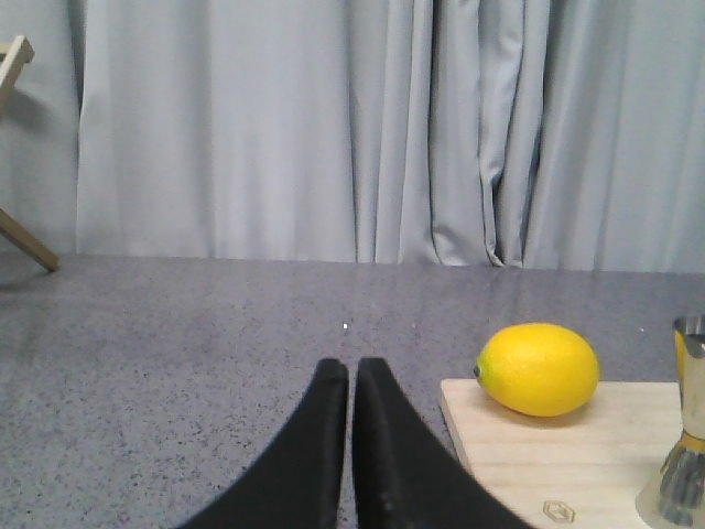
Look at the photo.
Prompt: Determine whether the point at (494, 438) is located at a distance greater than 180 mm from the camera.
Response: yes

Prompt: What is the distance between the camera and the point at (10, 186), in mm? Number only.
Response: 692

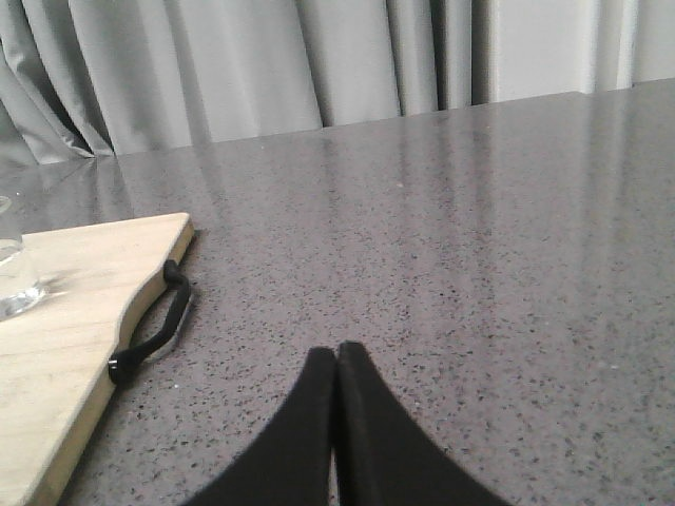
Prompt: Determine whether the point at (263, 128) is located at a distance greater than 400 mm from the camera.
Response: yes

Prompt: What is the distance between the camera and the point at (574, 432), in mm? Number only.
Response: 198

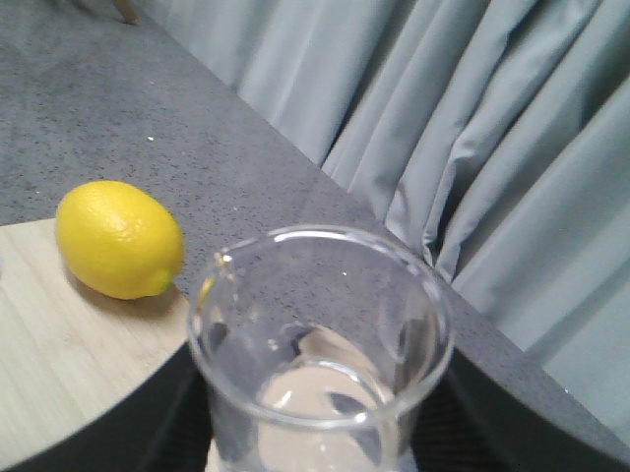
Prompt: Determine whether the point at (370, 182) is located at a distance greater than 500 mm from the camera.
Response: yes

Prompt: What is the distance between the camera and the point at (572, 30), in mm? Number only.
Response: 438

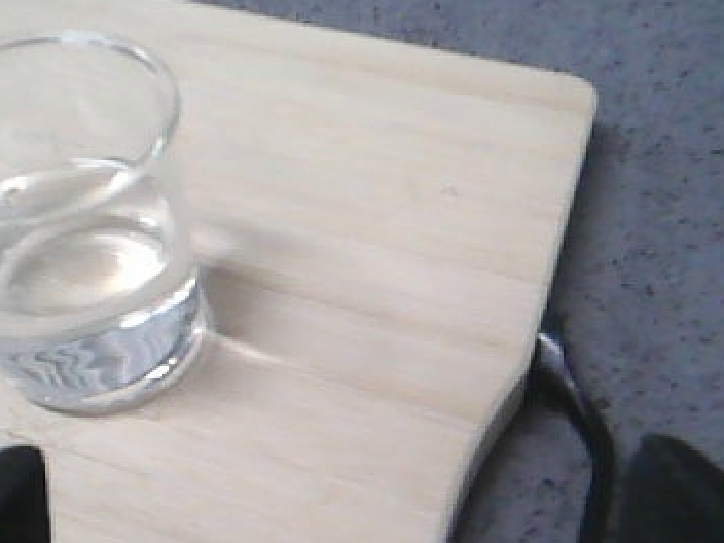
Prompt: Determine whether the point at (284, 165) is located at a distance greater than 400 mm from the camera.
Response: no

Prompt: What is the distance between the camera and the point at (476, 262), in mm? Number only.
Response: 227

